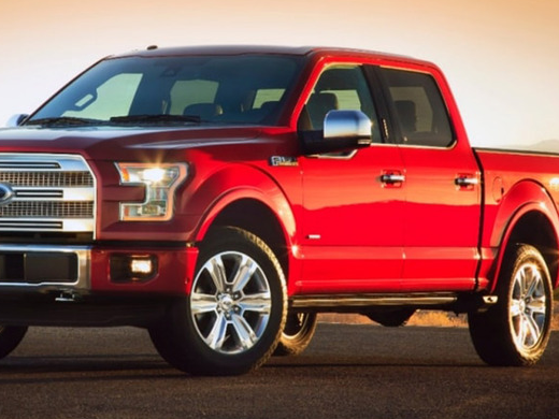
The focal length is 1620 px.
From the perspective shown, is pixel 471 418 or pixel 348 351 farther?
pixel 348 351

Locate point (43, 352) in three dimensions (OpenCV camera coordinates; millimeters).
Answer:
(-1864, 1134, 12732)

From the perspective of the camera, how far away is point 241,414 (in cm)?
841

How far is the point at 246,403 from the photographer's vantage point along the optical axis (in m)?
8.87

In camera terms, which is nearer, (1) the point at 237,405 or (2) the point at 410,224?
(1) the point at 237,405

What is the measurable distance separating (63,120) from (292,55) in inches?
65.8

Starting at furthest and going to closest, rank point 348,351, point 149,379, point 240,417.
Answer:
point 348,351, point 149,379, point 240,417

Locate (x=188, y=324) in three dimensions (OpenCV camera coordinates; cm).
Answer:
(-55, 70, 984)

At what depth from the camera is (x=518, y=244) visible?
12876 millimetres

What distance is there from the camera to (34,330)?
16252 millimetres

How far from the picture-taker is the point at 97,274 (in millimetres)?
9663

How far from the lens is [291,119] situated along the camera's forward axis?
10.8 meters

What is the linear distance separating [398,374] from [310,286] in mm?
978

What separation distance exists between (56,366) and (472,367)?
322cm

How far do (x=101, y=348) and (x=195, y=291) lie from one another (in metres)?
3.69

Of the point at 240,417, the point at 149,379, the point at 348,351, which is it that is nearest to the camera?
the point at 240,417

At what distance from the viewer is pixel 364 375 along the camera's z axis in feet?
36.5

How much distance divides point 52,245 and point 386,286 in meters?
2.81

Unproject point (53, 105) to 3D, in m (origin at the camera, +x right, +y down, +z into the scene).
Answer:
(-1.67, -0.77, 11.90)

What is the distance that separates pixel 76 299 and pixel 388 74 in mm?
3493

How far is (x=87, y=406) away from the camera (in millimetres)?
8563

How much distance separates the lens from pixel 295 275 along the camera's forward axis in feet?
35.3

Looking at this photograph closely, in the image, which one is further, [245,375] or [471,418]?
[245,375]
